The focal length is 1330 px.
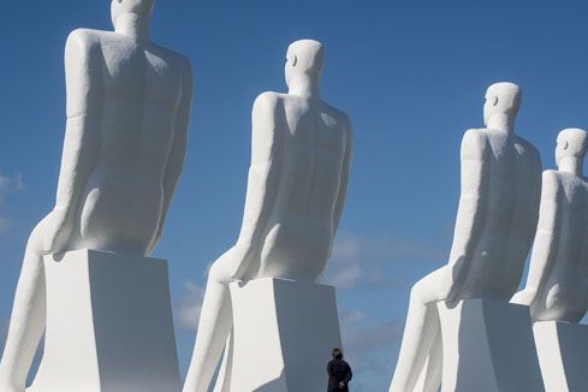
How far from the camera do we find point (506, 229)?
907 inches

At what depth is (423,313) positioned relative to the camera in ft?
77.2

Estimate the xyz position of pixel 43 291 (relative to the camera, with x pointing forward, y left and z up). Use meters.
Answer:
(18.97, 3.58, -1.37)

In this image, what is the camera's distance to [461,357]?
22.9m

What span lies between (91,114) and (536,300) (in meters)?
10.9

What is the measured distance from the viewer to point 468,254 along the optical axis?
22670 mm

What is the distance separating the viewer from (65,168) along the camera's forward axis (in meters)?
18.3

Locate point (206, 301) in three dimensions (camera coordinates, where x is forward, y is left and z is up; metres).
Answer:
(21.08, 1.39, -1.67)

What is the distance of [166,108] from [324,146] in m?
3.05

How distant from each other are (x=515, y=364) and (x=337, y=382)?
16.4 feet

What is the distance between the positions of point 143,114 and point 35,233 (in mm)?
2284

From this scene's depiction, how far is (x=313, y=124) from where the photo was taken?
20790 millimetres

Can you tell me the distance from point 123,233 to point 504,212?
24.3 ft

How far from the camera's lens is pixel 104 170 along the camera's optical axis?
18.4 m

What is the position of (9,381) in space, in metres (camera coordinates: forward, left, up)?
(18.96, 4.09, -2.66)

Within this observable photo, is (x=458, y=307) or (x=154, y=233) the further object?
(x=458, y=307)

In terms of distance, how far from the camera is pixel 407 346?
23.7 metres

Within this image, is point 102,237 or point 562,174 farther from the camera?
point 562,174

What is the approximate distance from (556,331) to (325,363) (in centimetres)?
683

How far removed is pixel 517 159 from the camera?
76.4 feet

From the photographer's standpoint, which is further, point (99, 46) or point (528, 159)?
point (528, 159)
